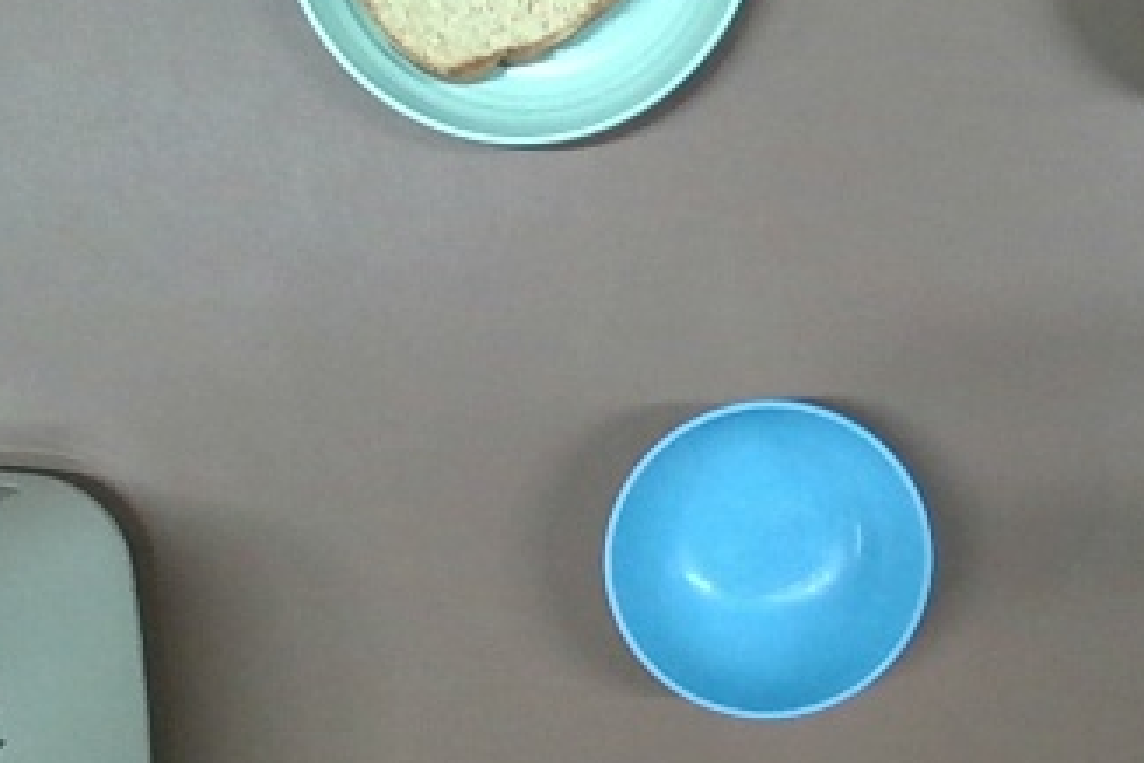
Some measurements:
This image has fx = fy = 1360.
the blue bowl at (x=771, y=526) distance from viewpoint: 0.602 m
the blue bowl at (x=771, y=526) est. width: 0.137 m
